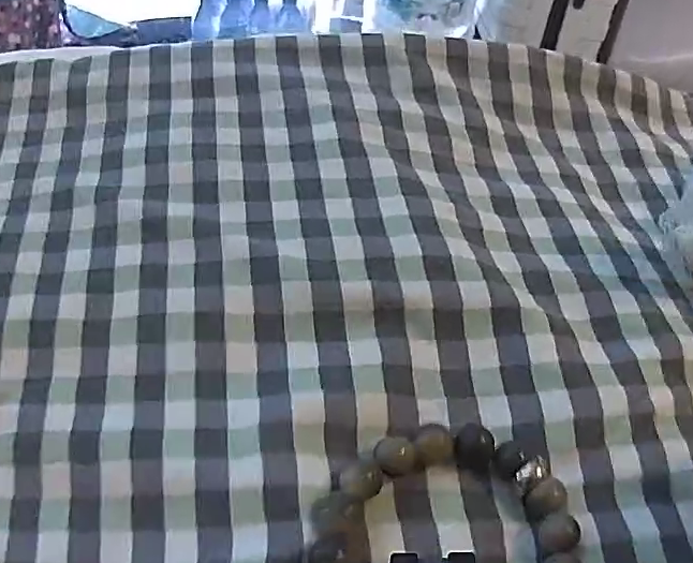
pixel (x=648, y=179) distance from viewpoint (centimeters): 26
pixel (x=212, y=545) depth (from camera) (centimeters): 15
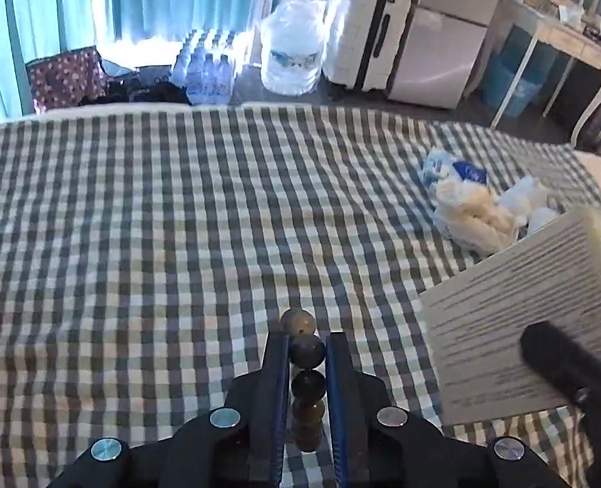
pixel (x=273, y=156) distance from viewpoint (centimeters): 37
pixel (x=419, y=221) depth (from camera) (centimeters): 35
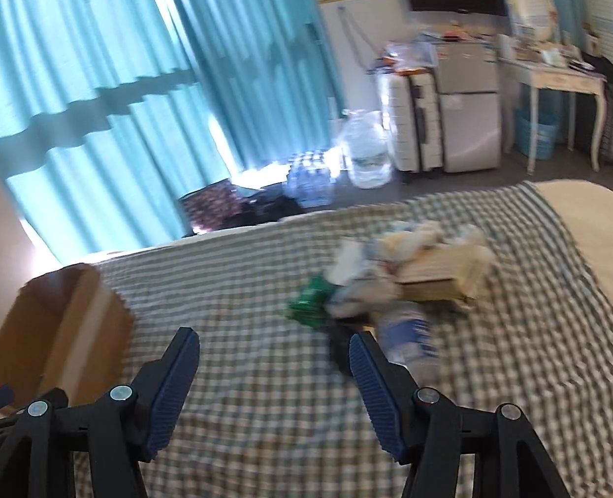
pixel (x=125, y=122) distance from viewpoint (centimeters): 107
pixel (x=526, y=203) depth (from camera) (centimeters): 43
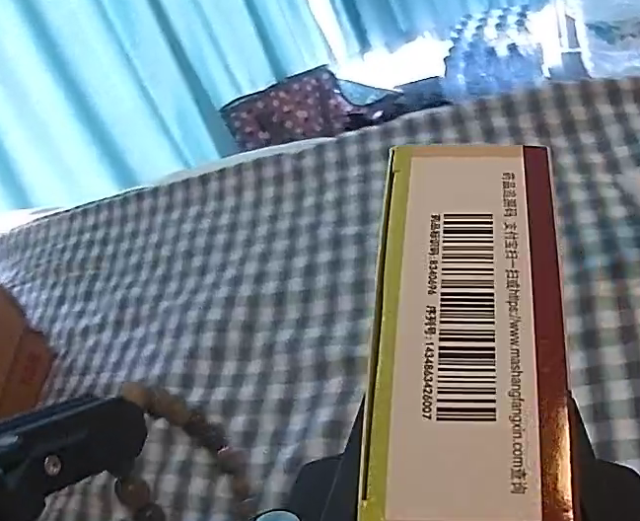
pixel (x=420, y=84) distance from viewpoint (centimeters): 175
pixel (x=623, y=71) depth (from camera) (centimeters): 141
